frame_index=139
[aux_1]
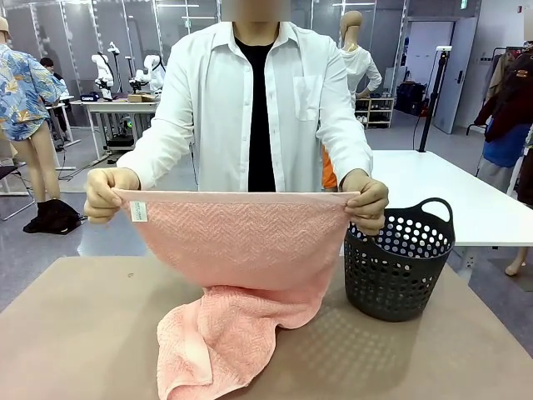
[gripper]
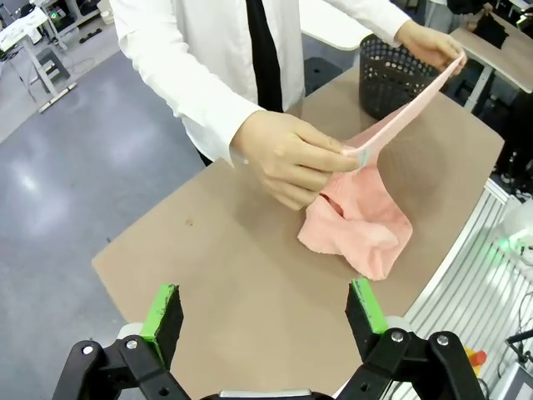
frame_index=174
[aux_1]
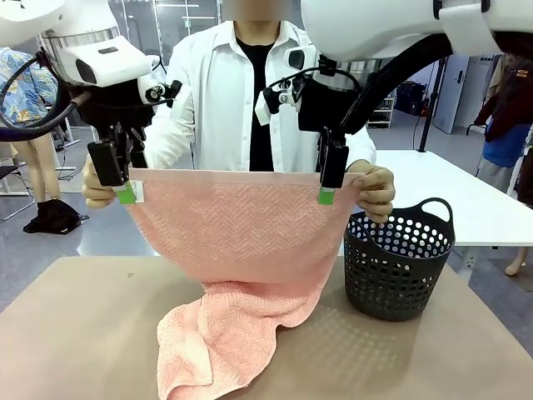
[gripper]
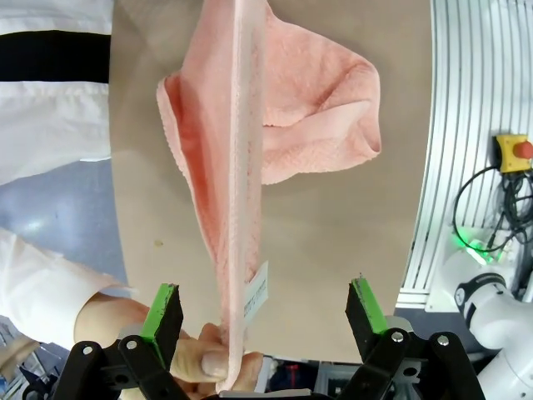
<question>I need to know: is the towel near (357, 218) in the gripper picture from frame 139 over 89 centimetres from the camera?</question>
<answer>nope</answer>
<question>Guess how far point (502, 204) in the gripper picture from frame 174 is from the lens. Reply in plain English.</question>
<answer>From the lens, point (502, 204) in the gripper picture from frame 174 is about 57.1 centimetres away.</answer>
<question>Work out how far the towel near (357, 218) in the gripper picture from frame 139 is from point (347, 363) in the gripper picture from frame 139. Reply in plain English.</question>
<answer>The segment joining the towel near (357, 218) in the gripper picture from frame 139 and point (347, 363) in the gripper picture from frame 139 has a length of 30.6 centimetres.</answer>
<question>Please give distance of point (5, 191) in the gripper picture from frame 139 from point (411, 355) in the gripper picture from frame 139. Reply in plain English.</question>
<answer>The distance from point (5, 191) in the gripper picture from frame 139 to point (411, 355) in the gripper picture from frame 139 is 289.6 centimetres.</answer>
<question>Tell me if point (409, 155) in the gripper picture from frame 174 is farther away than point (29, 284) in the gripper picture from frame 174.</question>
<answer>yep</answer>
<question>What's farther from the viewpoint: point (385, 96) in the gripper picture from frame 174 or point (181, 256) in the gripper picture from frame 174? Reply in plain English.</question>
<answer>Between point (385, 96) in the gripper picture from frame 174 and point (181, 256) in the gripper picture from frame 174, the object deeper in the scene is point (181, 256) in the gripper picture from frame 174.</answer>
